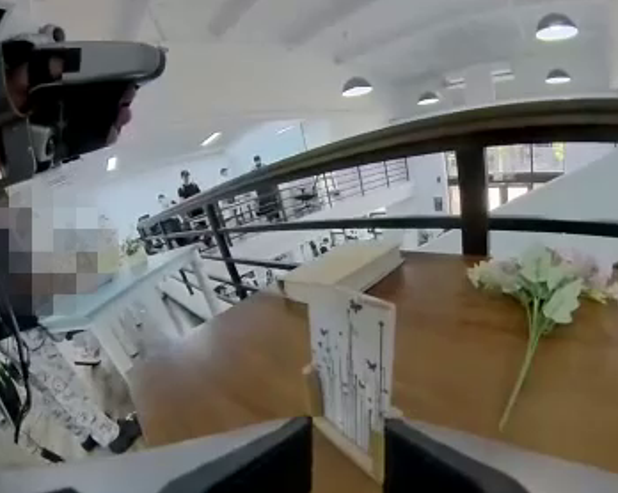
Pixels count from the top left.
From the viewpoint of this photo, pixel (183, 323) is 2.5 metres away.
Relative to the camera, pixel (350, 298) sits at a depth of 0.2 metres.
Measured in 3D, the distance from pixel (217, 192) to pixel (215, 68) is 4.2 metres.
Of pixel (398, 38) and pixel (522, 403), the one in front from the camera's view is pixel (522, 403).
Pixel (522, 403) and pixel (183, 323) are 2.8 metres apart.
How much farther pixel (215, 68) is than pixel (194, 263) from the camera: 2.7 metres.
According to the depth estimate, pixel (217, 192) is 1.4 metres from the camera.
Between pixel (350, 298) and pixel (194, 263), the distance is 1.5 metres.
